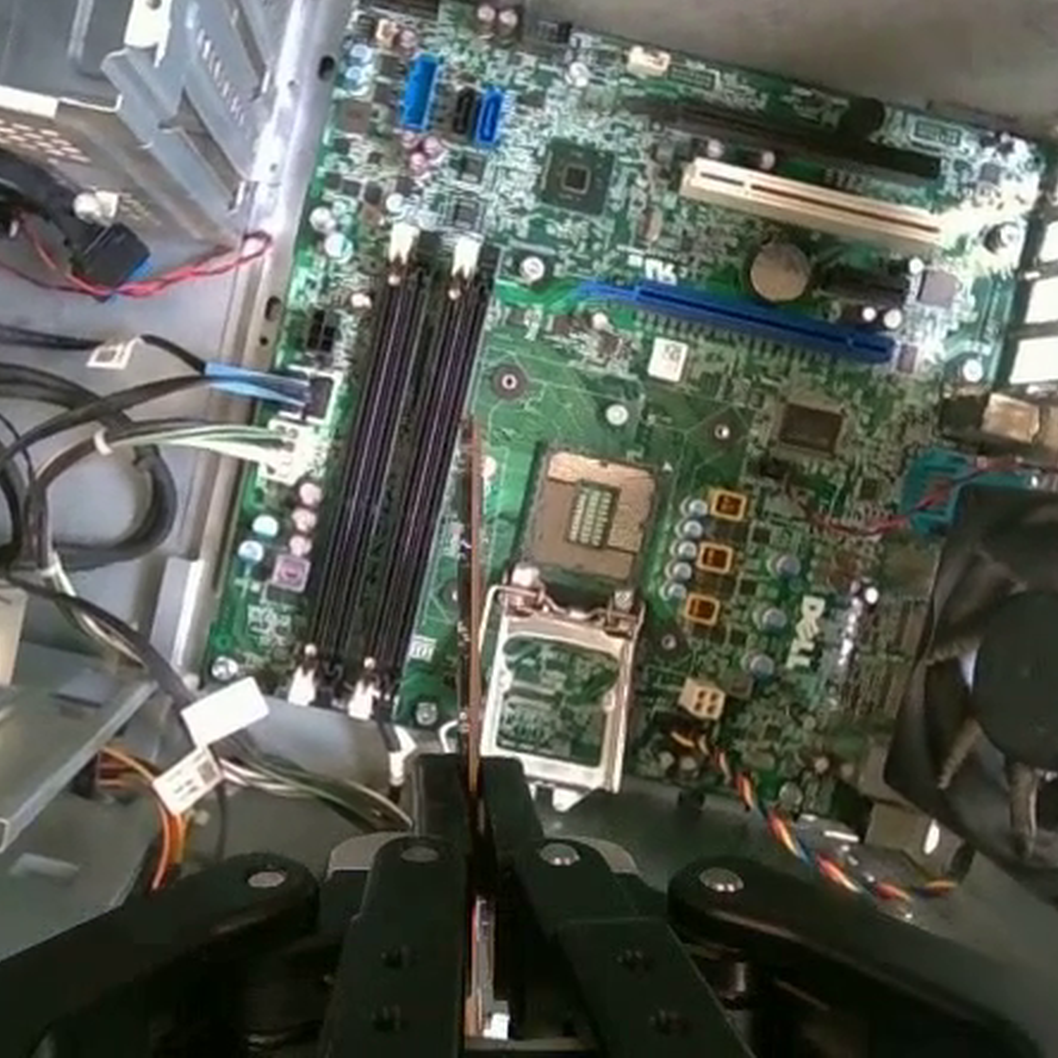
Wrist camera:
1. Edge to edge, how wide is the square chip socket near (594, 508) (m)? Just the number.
0.039
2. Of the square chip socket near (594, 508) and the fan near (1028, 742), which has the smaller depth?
fan
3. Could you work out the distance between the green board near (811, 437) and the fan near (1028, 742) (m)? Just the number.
0.124
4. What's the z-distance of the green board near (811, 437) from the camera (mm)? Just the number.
323
